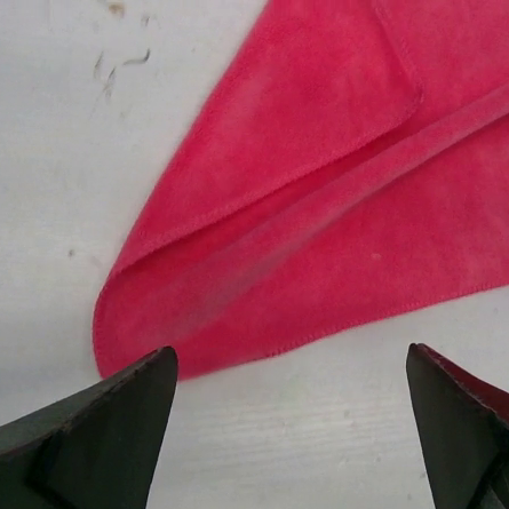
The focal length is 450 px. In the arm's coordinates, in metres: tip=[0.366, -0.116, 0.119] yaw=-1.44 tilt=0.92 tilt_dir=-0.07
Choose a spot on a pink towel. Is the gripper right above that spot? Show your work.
Pink towel: at (390, 157)
Spot straight below the gripper: (252, 332)
Gap right in the picture: about 0.078 m
Gap up in the picture: about 0.102 m
Picture right, in the arm's axes = (cos(yaw), sin(yaw)) = (cos(-1.44), sin(-1.44)) = (0.130, -0.991)
Picture up, in the arm's axes = (-sin(yaw), cos(yaw)) = (0.991, 0.130)
Move = gap right * picture right + gap up * picture up = 0.078 * (0.130, -0.991) + 0.102 * (0.991, 0.130) = (0.111, -0.064) m
Goal = tip + move = (0.366, -0.116) + (0.111, -0.064) = (0.477, -0.180) m
Length of the move = sqrt(0.111^2 + (-0.064)^2) = 0.128 m
Lined up (within 0.02 m)? 0.128 >= 0.02, so no
